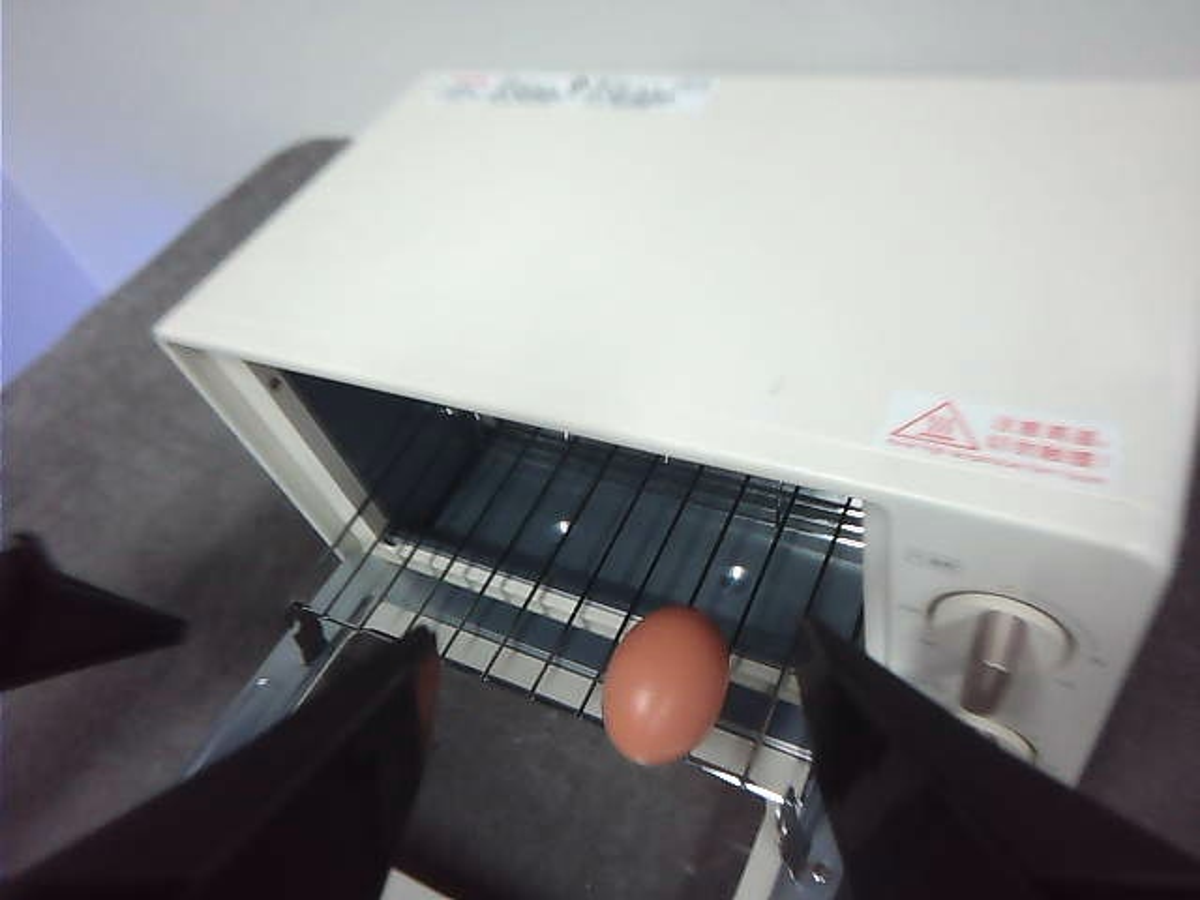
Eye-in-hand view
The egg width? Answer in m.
~0.045 m
